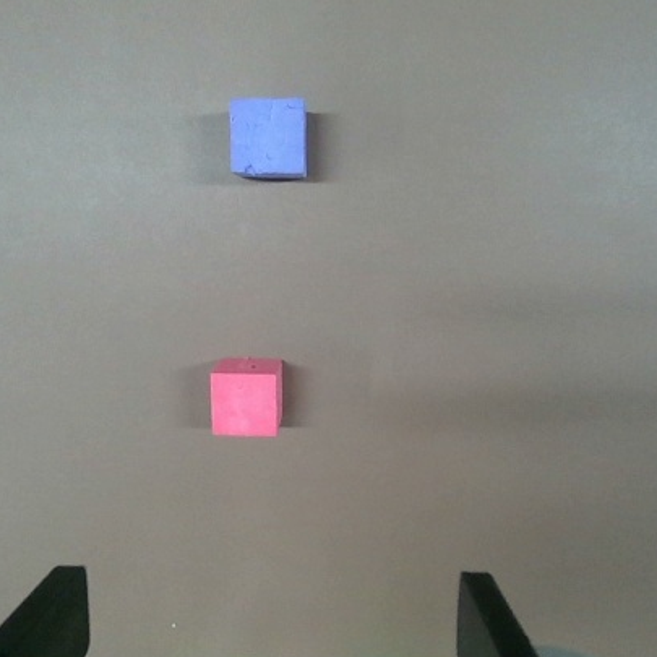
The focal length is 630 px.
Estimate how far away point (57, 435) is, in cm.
64.3
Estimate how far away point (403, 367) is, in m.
0.618
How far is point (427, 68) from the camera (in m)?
0.556
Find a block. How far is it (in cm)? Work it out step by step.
Location: (266, 127)
Edges: (268, 99), (268, 179)
Apparent size = 179 - 99 = 80 px
Physical size ≈ 6.3 cm
Depth = focal length · physical size / apparent size = 630 · 6.3 / 80 = 49.6 cm
